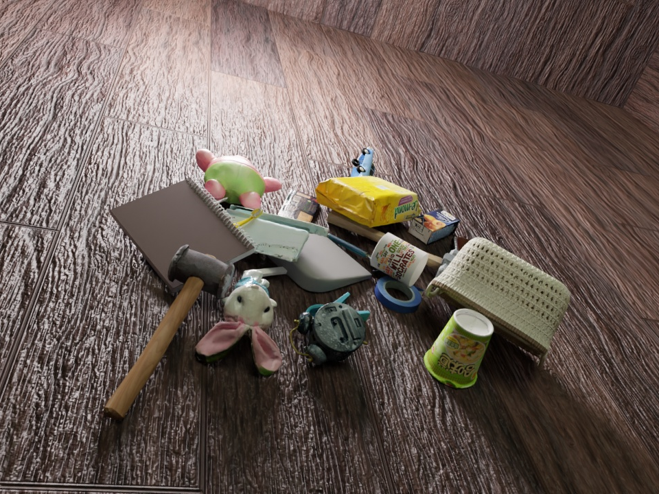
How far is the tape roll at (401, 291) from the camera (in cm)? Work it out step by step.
Opposite edges: (375, 287), (420, 304)
Physical size across the line of sight ≈ 9.4 cm
Size in pixels = √((420 − 375)² + (304 − 287)²) = 48 px
Focal length ≈ 630 px
Depth = focal length × physical size ÷ size in pixels = 630 × 9.4 ÷ 48 = 123.4 cm
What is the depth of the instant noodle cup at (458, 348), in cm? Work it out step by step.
Opposite edges: (471, 309), (445, 384)
Physical size across the line of sight ≈ 13.5 cm
Size in pixels = √((471 − 445)² + (384 − 309)²) = 79 px
Depth = focal length × physical size ÷ size in pixels = 630 × 13.5 ÷ 79 = 107.7 cm
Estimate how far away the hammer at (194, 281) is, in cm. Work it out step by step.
Opposite edges: (196, 250), (118, 419)
Physical size across the line of sight ≈ 27.0 cm
Size in pixels = √((196 − 118)² + (419 − 250)²) = 186 px
Depth = focal length × physical size ÷ size in pixels = 630 × 27.0 ÷ 186 = 91.5 cm
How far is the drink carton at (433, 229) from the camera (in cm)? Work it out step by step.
Opposite edges: (412, 235), (454, 216)
Physical size across the line of sight ≈ 11.0 cm
Size in pixels = √((454 − 412)² + (235 − 216)²) = 46 px
Depth = focal length × physical size ÷ size in pixels = 630 × 11.0 ÷ 46 = 150.7 cm
